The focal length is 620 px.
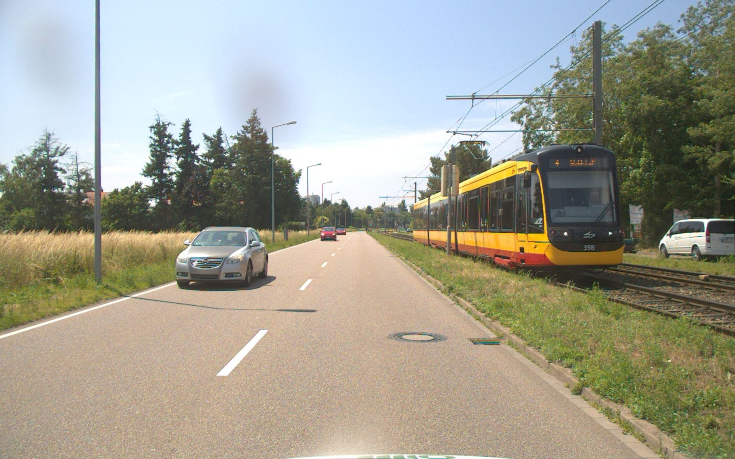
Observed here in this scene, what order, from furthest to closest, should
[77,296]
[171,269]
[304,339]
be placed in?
[171,269], [77,296], [304,339]

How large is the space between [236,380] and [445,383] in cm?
215

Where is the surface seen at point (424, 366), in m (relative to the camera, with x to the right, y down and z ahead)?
(0.58, 1.53, 7.05)

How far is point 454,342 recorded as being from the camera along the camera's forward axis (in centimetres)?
853

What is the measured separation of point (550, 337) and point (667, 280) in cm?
1115

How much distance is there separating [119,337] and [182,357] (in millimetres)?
1734

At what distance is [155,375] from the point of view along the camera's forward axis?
644cm

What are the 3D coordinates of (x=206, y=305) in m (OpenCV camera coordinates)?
(-3.30, 1.51, 12.24)

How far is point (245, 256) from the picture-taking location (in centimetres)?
1629

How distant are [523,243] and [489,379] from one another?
11349mm

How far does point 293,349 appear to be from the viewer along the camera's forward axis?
787 cm

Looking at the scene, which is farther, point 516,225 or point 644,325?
point 516,225

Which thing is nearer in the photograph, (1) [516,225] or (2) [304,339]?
(2) [304,339]

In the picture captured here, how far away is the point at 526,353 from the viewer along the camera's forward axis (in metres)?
7.75

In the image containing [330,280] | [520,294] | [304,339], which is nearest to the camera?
[304,339]

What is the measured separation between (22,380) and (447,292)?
32.8 ft

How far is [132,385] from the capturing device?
6.01 m

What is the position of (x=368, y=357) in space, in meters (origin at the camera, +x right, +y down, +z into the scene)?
(-0.06, 1.53, 7.57)

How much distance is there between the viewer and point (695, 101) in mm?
34214

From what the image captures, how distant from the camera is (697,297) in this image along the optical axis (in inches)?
514

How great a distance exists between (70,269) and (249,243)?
4797 millimetres

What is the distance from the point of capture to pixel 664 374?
556 cm

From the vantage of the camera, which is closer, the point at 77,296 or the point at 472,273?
the point at 77,296
